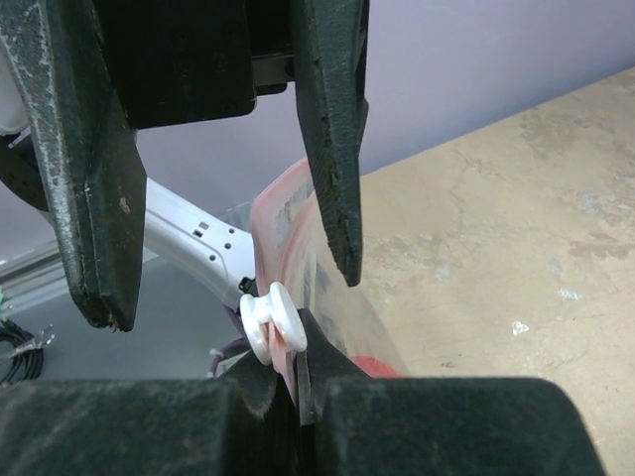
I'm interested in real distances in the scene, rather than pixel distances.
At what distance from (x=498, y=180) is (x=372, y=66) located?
0.243 m

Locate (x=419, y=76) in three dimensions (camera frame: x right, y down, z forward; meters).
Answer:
(0.152, -0.243, 0.658)

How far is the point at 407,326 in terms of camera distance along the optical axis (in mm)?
499

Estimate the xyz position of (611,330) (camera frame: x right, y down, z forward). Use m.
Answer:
(0.295, 0.094, 0.441)

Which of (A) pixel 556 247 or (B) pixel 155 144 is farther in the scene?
(B) pixel 155 144

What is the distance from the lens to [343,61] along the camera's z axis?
85 mm

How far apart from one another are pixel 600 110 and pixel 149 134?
0.676 meters

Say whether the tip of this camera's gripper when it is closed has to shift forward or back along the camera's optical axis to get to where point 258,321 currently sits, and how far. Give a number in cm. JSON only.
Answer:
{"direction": "back", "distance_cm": 5.3}

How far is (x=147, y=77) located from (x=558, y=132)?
0.682 metres

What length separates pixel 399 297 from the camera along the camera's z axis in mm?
529

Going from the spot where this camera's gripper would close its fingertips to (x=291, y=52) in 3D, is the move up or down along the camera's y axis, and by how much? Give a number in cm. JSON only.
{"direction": "up", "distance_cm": 8.8}

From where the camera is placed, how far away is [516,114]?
716 millimetres

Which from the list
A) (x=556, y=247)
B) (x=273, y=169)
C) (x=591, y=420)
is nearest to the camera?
(x=591, y=420)

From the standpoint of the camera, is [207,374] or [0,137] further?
[207,374]

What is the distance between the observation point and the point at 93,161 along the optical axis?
84 mm

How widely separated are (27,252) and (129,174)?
2.818 ft

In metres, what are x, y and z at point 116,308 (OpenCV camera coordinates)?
(-0.039, 0.014, 0.082)

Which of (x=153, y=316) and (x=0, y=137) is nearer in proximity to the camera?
(x=0, y=137)

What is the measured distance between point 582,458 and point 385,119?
69.2 centimetres

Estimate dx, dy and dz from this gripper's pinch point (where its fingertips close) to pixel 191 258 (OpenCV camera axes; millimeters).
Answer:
(-109, -9, 250)

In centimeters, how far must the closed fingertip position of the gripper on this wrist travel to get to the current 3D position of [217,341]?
41.8

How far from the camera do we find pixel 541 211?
564mm

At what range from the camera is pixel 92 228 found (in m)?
0.079

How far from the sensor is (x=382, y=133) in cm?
70.1

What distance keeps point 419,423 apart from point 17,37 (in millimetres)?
95

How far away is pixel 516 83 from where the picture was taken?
71.8cm

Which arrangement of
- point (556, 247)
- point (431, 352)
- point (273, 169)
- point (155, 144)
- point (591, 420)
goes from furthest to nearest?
point (273, 169) → point (155, 144) → point (556, 247) → point (431, 352) → point (591, 420)
